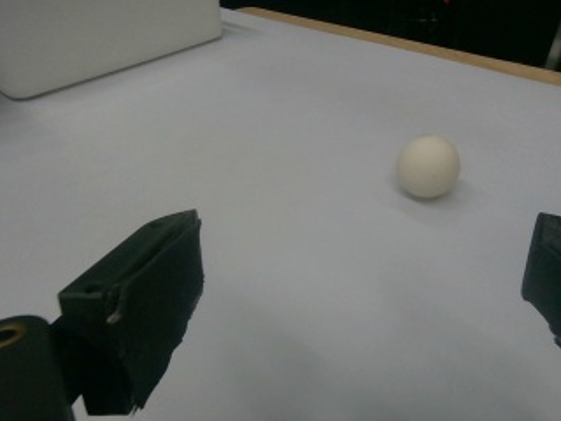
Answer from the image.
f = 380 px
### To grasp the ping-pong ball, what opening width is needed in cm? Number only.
3.9

